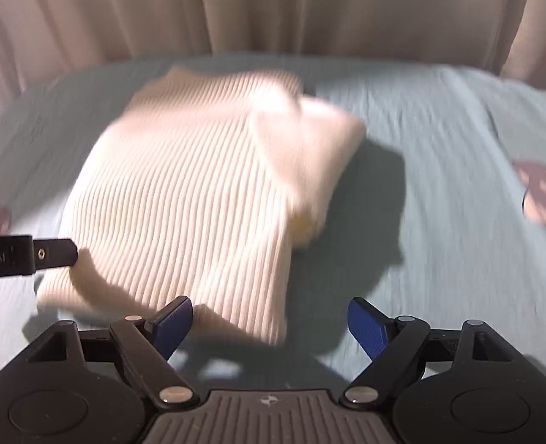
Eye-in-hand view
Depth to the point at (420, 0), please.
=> 31.6 centimetres, roughly.
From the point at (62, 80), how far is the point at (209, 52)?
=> Roughly 32.2 centimetres in a straight line.
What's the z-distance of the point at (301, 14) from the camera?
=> Its depth is about 38.9 centimetres.
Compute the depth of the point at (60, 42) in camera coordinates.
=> I'd estimate 44.7 centimetres.
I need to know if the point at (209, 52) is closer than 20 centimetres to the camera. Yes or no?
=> No.
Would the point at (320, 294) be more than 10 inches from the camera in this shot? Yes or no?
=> No.
